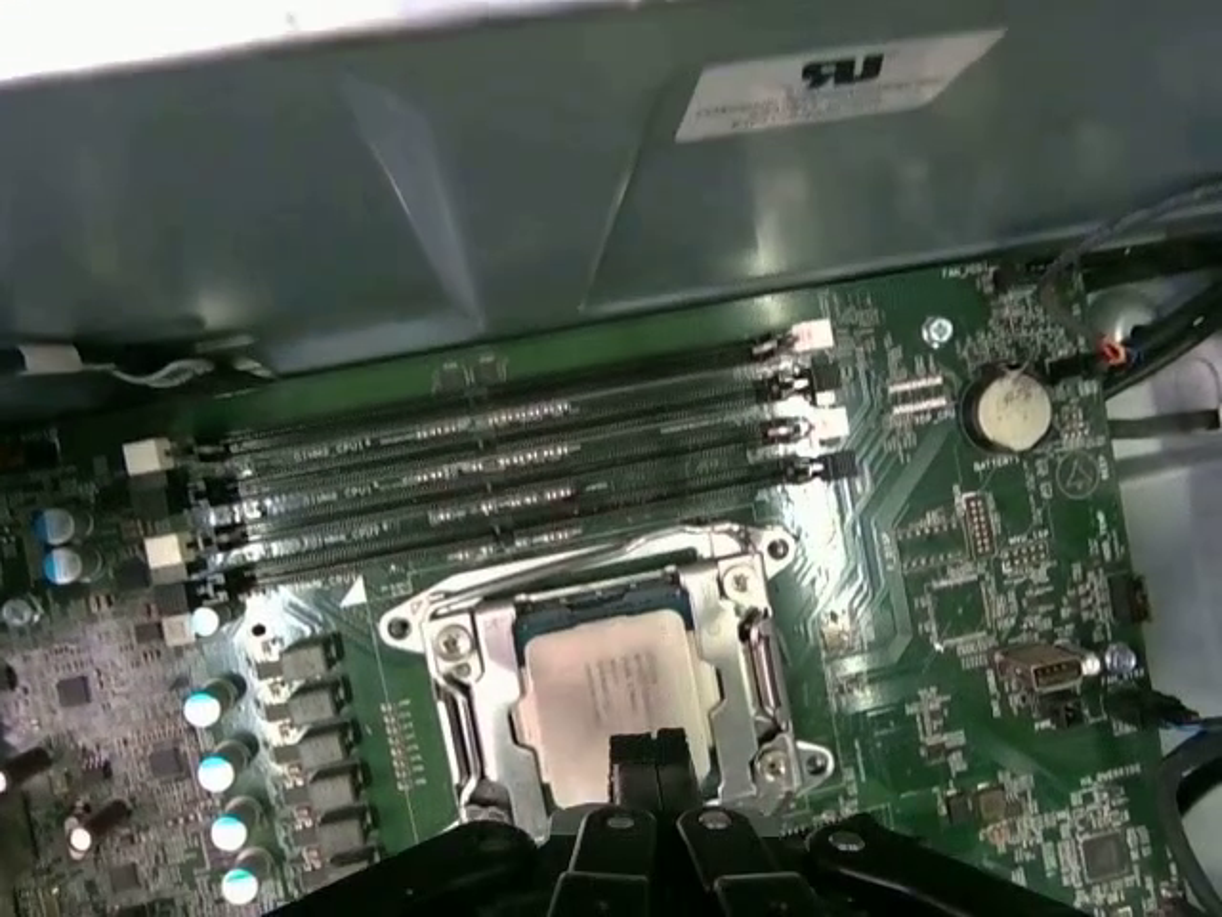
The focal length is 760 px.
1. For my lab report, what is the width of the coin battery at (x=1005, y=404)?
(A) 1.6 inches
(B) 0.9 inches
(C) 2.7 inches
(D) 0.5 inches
(B)
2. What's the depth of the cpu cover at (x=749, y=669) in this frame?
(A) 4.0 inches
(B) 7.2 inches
(B)
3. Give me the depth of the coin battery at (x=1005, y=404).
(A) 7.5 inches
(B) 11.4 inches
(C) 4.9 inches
(A)
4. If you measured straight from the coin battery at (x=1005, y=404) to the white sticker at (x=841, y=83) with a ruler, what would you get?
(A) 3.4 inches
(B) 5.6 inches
(B)
